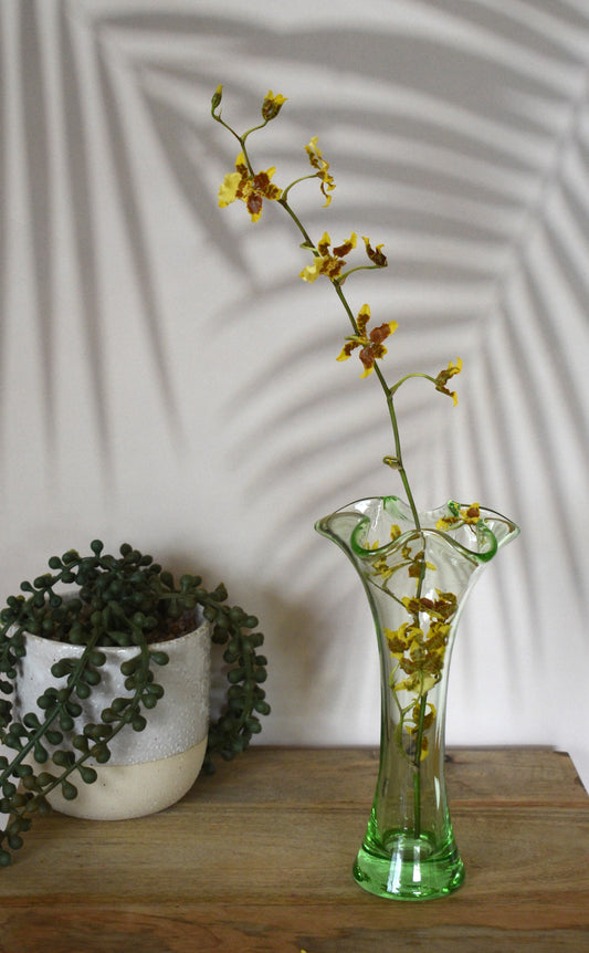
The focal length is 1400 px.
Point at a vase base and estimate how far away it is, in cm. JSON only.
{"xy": [409, 869], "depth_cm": 75.7}
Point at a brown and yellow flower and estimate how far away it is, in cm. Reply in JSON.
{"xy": [248, 188], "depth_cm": 72.3}
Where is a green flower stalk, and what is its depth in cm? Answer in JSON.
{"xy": [371, 352], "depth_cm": 73.1}
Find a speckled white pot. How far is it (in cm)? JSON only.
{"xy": [134, 752], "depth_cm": 80.3}
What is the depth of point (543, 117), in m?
0.859
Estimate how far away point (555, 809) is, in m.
0.839
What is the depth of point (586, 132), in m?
0.866
